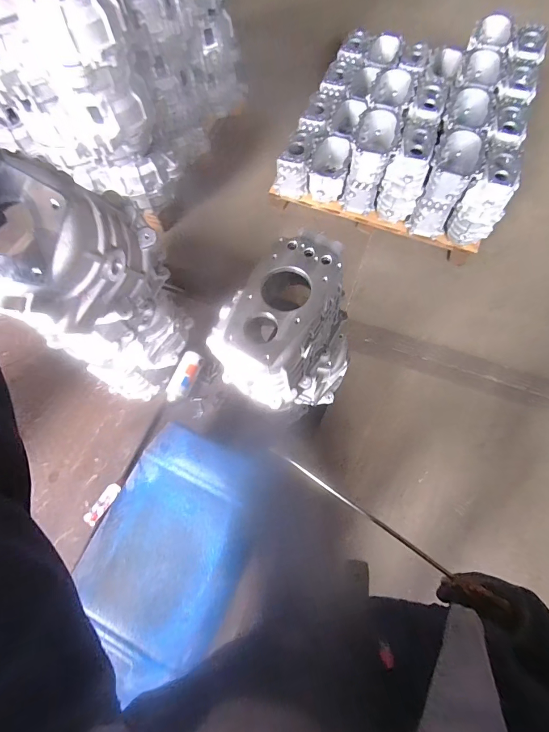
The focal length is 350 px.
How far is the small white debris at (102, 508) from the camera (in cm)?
88.7
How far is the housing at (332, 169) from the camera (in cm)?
158.9
